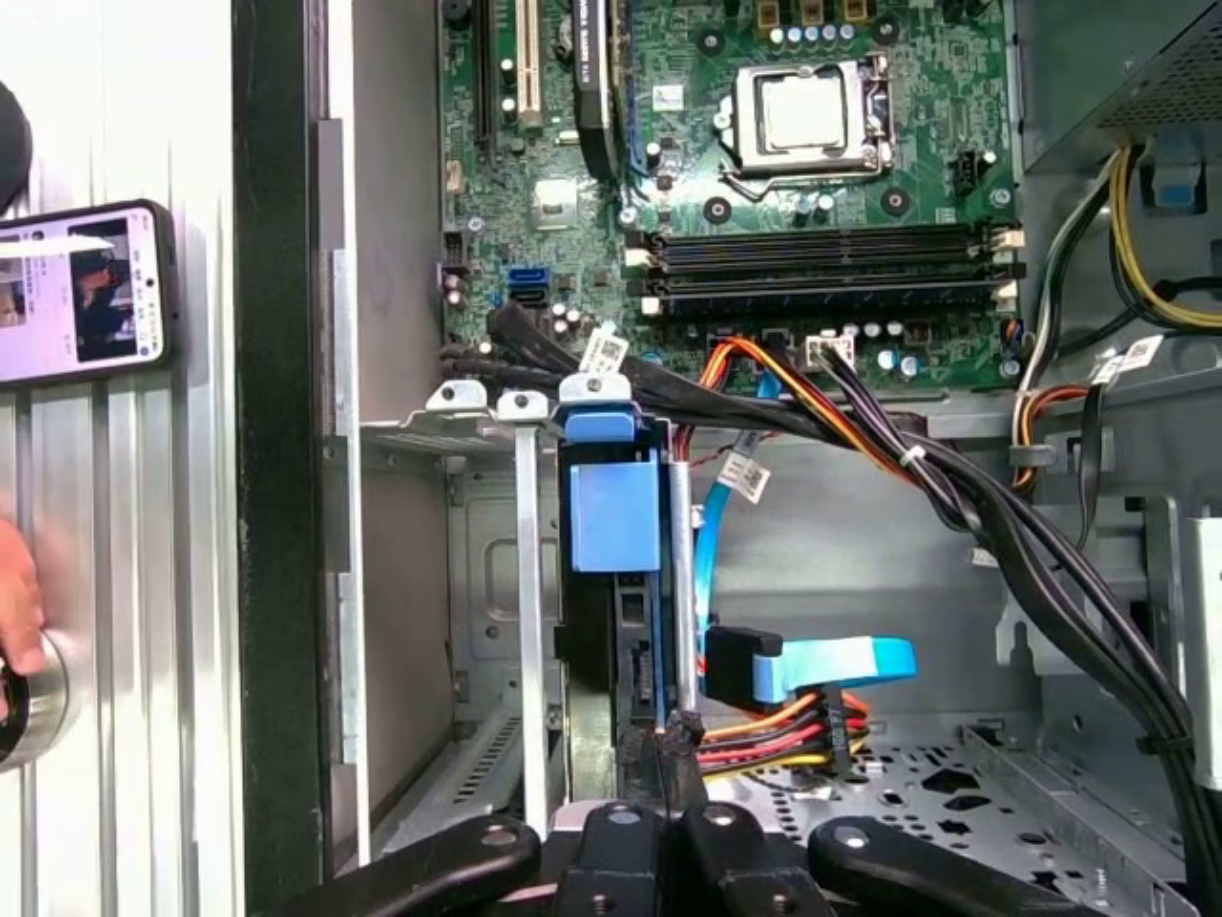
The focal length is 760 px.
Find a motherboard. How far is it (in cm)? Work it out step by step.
Pixel: (783, 172)
Edge pixels: (443, 198), (1014, 198)
Size in pixels = 1014 - 443 = 571 px
True size ≈ 24.2 cm
Depth = focal length × true size / size in pixels = 760 × 24.2 / 571 = 32.2 cm
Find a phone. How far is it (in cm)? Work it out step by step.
Pixel: (86, 276)
Edge pixels: (80, 210), (91, 376)
Size in pixels = √((91 - 80)² + (376 - 210)²) = 166 px
True size ≈ 7.7 cm
Depth = focal length × true size / size in pixels = 760 × 7.7 / 166 = 35.3 cm
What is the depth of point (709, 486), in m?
0.29
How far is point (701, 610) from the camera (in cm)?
26.5
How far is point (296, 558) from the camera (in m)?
0.17
